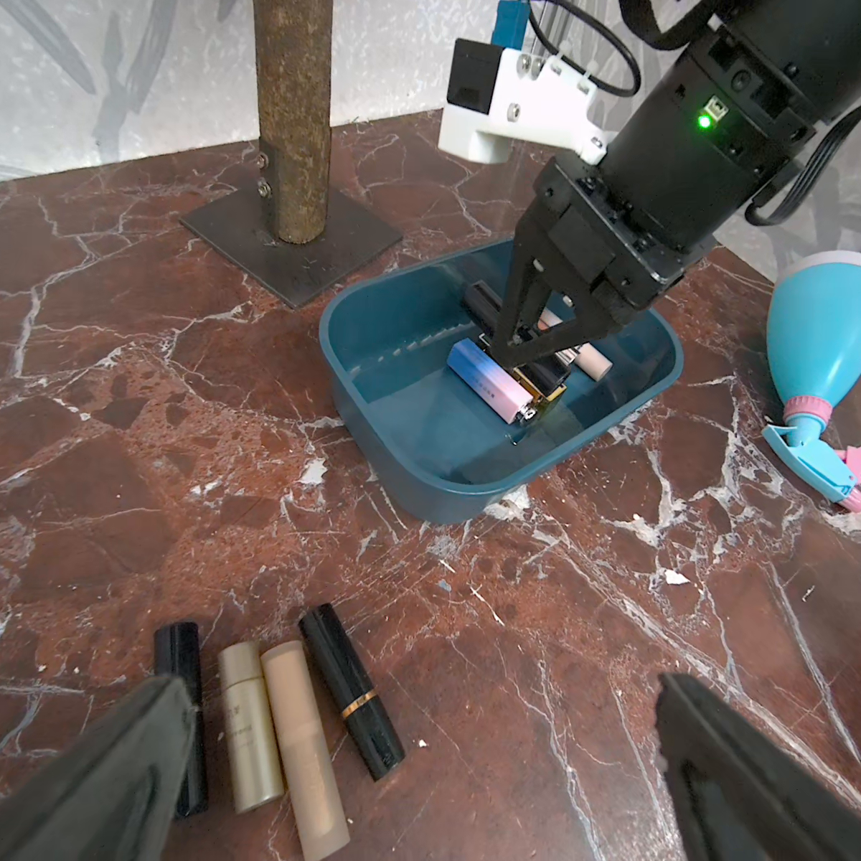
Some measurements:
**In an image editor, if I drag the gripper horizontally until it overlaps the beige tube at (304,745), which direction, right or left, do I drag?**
left

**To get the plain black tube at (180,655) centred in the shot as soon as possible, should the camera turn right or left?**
left

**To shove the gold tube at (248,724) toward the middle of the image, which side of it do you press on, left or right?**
left

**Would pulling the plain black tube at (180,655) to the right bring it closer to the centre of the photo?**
yes

